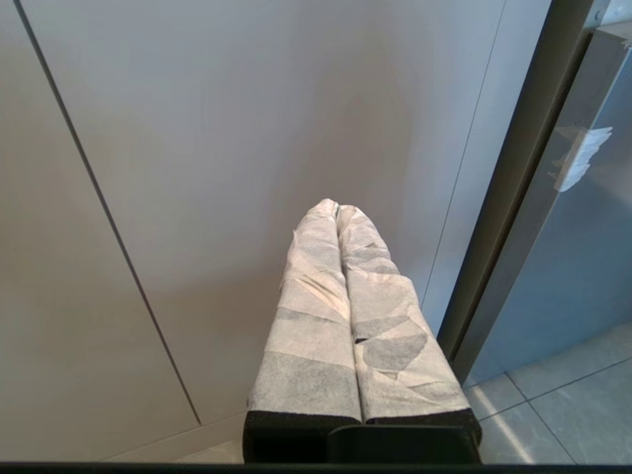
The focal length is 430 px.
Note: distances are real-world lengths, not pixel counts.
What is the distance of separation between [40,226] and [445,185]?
0.517 m

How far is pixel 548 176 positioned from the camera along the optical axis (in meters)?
0.616

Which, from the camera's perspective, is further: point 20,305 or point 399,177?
point 399,177

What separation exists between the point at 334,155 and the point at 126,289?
30.2 cm

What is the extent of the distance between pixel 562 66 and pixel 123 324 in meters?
0.651

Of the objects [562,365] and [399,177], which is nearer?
[399,177]

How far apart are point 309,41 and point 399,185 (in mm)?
247

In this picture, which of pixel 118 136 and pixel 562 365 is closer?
pixel 118 136

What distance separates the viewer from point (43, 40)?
0.322 m

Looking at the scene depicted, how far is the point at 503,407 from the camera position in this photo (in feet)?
3.264

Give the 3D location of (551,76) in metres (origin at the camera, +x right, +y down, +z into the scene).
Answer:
(0.300, -0.205, 0.563)

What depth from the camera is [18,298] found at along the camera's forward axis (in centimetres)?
46.3

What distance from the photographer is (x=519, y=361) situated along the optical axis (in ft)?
3.377

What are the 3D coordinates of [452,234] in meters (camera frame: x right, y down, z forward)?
(0.225, -0.004, 0.727)

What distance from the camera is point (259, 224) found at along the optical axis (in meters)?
0.536

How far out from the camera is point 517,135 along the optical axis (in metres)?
0.635

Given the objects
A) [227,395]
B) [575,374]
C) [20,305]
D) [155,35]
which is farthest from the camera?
[575,374]

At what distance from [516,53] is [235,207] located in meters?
0.384

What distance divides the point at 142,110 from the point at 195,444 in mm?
750

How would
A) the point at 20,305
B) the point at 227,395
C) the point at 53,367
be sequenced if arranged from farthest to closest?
the point at 227,395 → the point at 53,367 → the point at 20,305

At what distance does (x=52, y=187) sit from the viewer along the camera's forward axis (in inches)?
15.66

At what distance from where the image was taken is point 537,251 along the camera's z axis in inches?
27.11

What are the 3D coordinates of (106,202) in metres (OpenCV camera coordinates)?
(-0.217, -0.036, 0.432)
